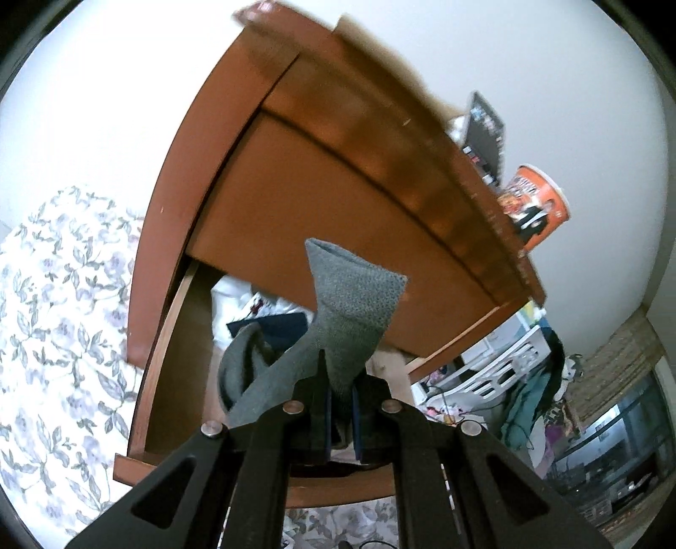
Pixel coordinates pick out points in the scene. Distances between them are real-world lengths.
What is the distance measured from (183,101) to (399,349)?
66.3 centimetres

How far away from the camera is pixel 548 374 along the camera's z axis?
0.767 meters

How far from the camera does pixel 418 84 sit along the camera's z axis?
4.10 inches

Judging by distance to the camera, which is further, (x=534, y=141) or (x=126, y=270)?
(x=534, y=141)

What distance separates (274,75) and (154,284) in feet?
0.735

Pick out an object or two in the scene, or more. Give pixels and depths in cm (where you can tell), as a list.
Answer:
- flat dark navy cloth (283,325): 30.6 cm
- grey knitted sock (351,308)
- orange cylindrical tin (535,207): 25.8 cm

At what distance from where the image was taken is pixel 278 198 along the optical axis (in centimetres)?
19.4

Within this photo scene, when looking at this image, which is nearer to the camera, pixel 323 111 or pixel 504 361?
pixel 323 111

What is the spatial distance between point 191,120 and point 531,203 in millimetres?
385

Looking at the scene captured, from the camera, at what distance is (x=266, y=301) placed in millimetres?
307

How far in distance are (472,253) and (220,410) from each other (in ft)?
1.050

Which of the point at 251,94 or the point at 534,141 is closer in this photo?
the point at 251,94

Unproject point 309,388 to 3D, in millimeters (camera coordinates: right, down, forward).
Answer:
(-10, 35, 86)

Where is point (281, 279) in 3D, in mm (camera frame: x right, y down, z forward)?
(-55, -10, 252)

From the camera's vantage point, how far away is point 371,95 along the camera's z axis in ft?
0.415

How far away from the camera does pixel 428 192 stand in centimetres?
19.9

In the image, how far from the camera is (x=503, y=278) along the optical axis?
28.4 cm

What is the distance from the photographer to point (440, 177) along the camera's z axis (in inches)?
7.36
